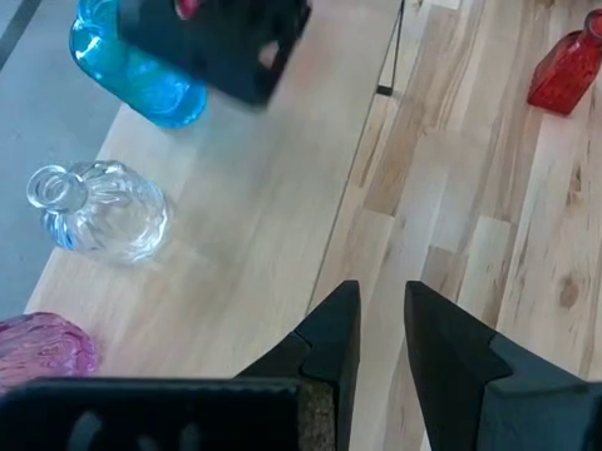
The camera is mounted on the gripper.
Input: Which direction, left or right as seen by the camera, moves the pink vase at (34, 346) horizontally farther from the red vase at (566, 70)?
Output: left
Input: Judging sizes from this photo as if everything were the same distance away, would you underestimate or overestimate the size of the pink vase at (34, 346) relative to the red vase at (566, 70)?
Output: overestimate
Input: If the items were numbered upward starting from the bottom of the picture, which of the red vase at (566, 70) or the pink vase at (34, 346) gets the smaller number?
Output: the pink vase
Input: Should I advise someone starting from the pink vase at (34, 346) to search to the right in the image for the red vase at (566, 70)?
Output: yes
